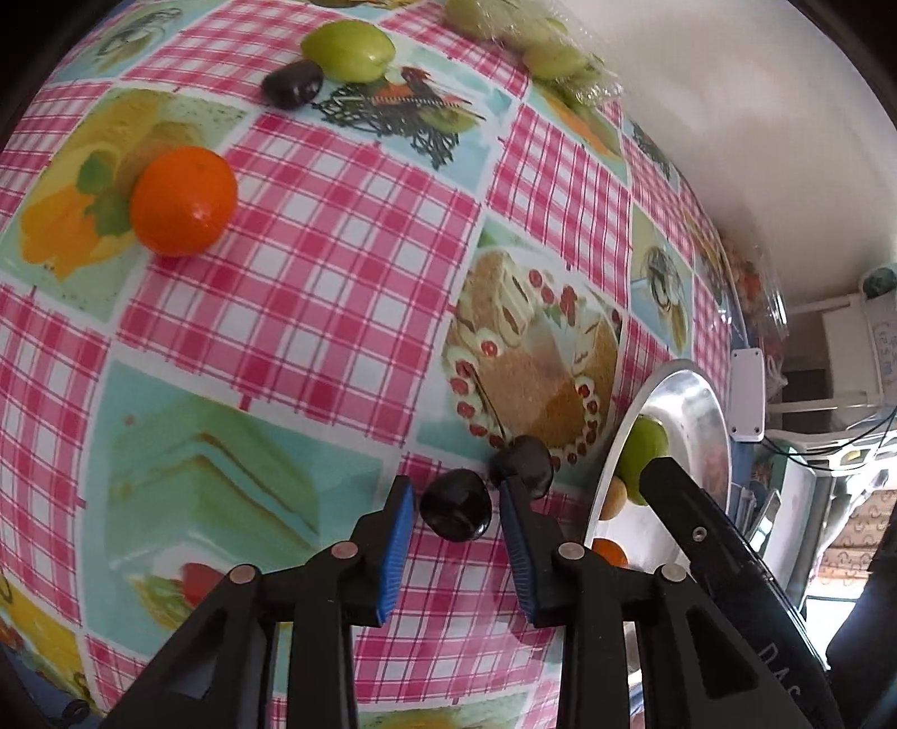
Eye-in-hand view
1. If a sheet slid horizontally across the camera's lens and covered the dark cherry at (456, 504) before the green fruit at (646, 444), which side did it come in from, right or left?
Left.
2. After rotating the image 360 degrees, does the green fruit at (646, 444) appear to the left of the dark cherry at (456, 504)?
No.
